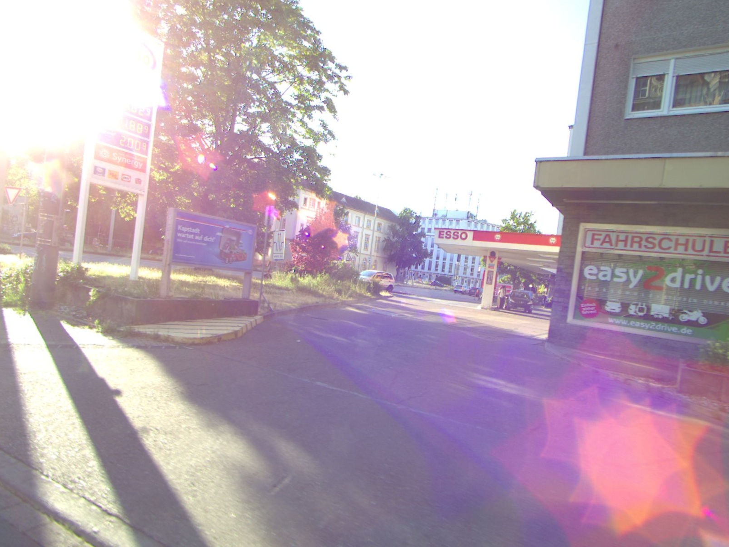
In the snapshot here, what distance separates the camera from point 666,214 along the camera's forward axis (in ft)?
32.9

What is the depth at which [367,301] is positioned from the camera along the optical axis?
2023cm

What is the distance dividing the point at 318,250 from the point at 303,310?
1147 centimetres

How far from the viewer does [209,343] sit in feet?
21.2

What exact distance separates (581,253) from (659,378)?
3853mm

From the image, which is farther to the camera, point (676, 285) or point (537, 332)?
point (537, 332)

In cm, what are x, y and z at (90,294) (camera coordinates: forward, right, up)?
(743, -448, -33)

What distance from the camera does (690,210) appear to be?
9.77 m

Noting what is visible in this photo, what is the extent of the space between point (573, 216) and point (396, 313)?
7.06 meters

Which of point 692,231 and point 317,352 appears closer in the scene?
point 317,352

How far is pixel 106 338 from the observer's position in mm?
6383

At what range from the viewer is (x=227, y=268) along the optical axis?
8.66m

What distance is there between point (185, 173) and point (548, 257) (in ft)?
68.5

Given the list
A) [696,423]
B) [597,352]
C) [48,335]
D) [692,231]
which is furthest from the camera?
[597,352]

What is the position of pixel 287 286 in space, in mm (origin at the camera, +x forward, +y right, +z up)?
(19076, -3235, -555)

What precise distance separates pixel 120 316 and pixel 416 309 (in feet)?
44.4

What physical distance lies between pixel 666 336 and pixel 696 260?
1.72 metres

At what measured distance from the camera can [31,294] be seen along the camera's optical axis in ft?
28.8

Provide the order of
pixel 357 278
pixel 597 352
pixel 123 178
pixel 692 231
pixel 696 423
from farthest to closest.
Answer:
pixel 357 278, pixel 123 178, pixel 597 352, pixel 692 231, pixel 696 423

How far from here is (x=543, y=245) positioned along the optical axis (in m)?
24.2

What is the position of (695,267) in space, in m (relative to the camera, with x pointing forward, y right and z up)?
(9.85, 7.36, 0.12)

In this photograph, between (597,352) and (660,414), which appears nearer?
(660,414)

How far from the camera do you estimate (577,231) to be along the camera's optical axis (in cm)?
1102
